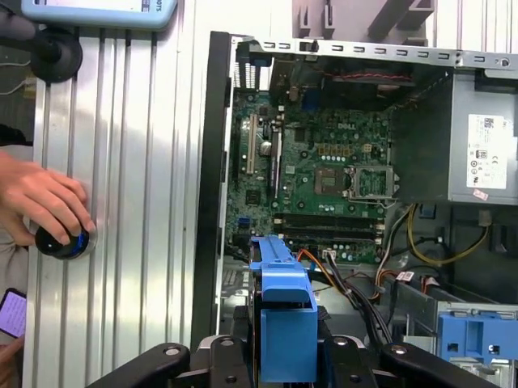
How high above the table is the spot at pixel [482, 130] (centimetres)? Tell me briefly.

Its height is 16.0 centimetres.

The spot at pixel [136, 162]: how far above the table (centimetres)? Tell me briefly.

It's 0.0 centimetres up.

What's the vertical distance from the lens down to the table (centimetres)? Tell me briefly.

The camera is at 49.1 centimetres.

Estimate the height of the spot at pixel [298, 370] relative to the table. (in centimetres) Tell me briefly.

It's 37.3 centimetres up.

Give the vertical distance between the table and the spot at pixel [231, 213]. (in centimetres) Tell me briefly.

Its height is 2.2 centimetres.

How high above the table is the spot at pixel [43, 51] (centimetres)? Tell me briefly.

Its height is 3.7 centimetres.

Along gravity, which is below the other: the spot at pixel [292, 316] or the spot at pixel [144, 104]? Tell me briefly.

It's the spot at pixel [144, 104].

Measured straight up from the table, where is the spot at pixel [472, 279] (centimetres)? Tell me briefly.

Its height is 7.5 centimetres.

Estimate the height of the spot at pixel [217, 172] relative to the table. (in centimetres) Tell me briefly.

Its height is 17.6 centimetres.

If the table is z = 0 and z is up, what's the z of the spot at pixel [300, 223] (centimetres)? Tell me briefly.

Its height is 2.5 centimetres.

